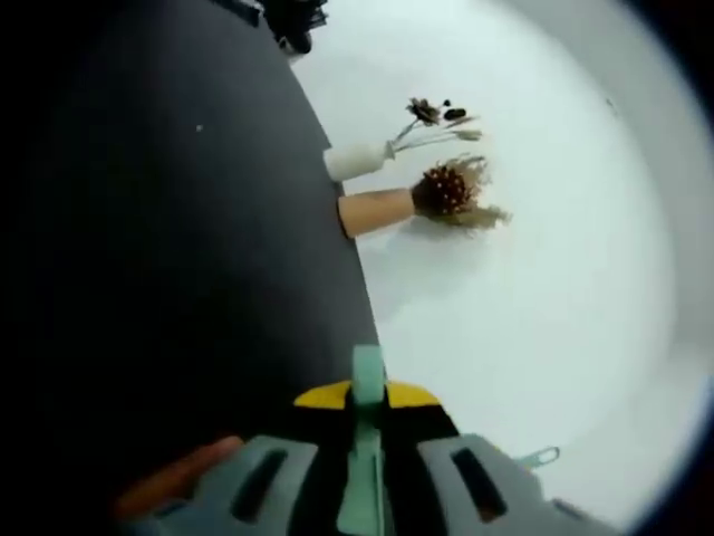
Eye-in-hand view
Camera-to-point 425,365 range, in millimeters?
534
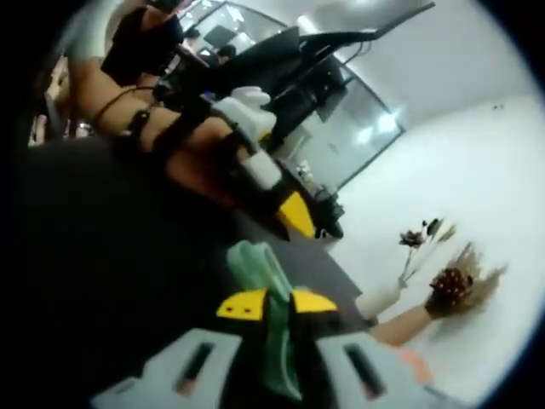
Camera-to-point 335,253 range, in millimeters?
1048
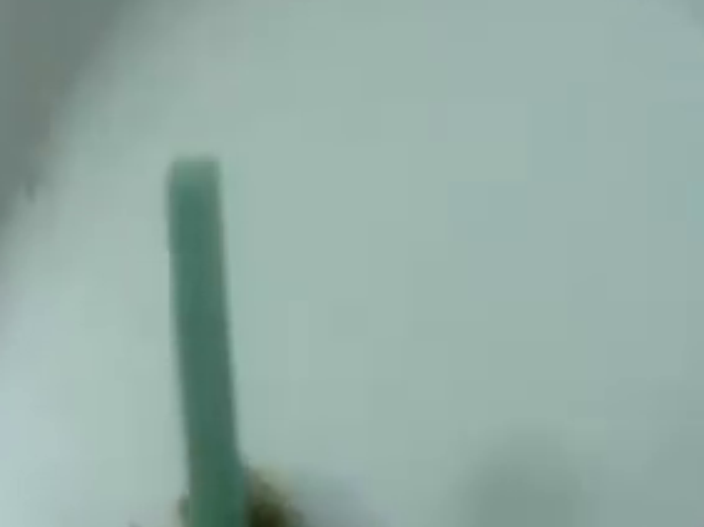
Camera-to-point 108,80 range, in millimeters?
1252
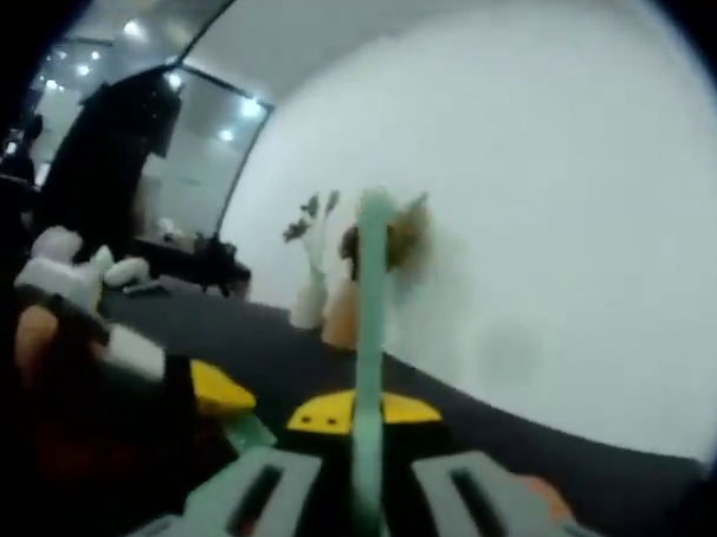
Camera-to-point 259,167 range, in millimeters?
1673
